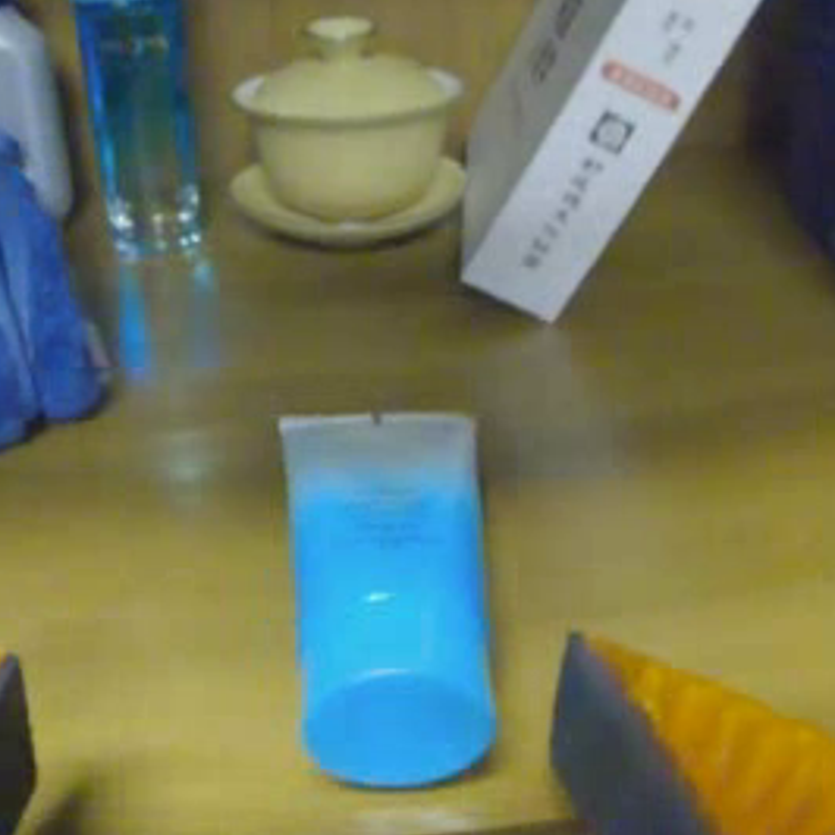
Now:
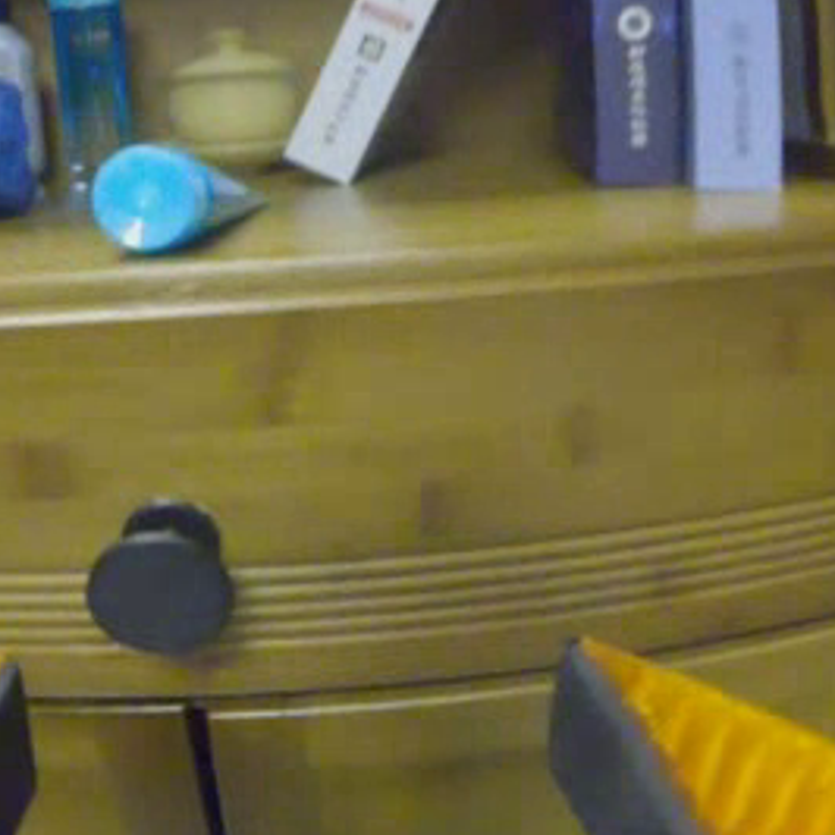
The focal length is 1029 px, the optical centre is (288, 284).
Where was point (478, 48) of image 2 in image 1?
hidden
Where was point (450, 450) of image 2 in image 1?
out of view
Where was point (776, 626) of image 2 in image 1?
out of view
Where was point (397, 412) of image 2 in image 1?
out of view
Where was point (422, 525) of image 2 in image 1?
out of view
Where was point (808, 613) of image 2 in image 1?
out of view
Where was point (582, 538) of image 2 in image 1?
out of view
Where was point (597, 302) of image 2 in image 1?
out of view
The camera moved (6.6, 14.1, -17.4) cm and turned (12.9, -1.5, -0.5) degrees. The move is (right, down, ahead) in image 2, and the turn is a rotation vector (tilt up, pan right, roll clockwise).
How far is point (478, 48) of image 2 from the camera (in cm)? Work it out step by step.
Same point in image 1: hidden, so can't triangulate
Depth by eye ~ 62.1 cm
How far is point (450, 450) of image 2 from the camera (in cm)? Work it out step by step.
Same point in image 1: out of view, so can't triangulate
Depth by eye ~ 30.2 cm
